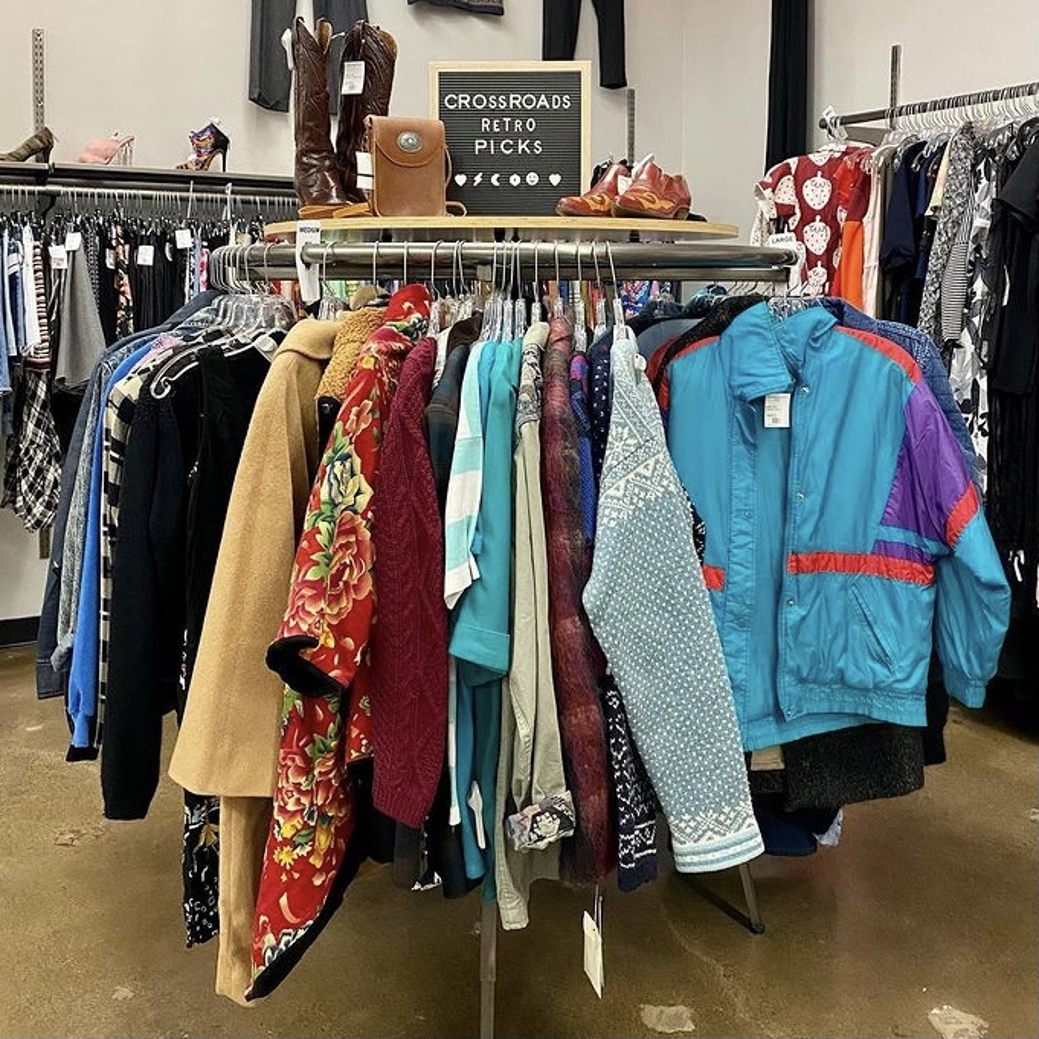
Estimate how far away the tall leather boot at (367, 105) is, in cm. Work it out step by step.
Opposite edges: (372, 24), (357, 202)
Real size ≈ 36.3 cm
Apparent size = √((372 - 357)² + (202 - 24)²) = 179 px
Focal length ≈ 1120 px
Distance from the camera = focal length × real size / apparent size = 1120 × 36.3 / 179 = 227.1 cm
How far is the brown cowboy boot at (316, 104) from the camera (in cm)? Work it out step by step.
Opposite edges: (300, 17), (317, 216)
Real size ≈ 39.5 cm
Apparent size = √((317 - 300)² + (216 - 17)²) = 200 px
Distance from the camera = focal length × real size / apparent size = 1120 × 39.5 / 200 = 221.2 cm
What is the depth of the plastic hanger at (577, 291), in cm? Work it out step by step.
Opposite edges: (576, 244), (582, 352)
Real size ≈ 17.3 cm
Apparent size = √((582 - 576)² + (352 - 244)²) = 108 px
Distance from the camera = focal length × real size / apparent size = 1120 × 17.3 / 108 = 179.4 cm
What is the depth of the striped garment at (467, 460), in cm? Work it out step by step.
Opposite edges: (472, 346), (462, 594)
Real size ≈ 33.4 cm
Apparent size = √((472 - 462)² + (594 - 346)²) = 248 px
Distance from the camera = focal length × real size / apparent size = 1120 × 33.4 / 248 = 150.8 cm
